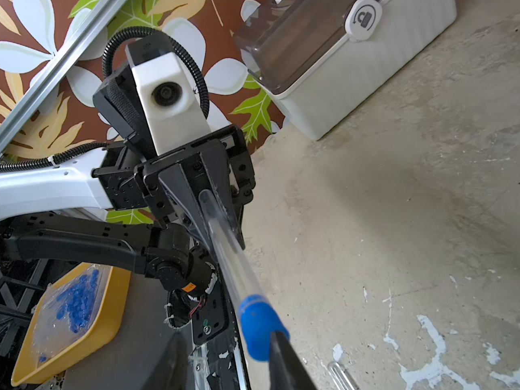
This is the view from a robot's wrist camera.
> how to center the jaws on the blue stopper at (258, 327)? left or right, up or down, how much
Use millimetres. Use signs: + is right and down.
12, -2
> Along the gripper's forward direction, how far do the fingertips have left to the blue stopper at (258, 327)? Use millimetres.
5
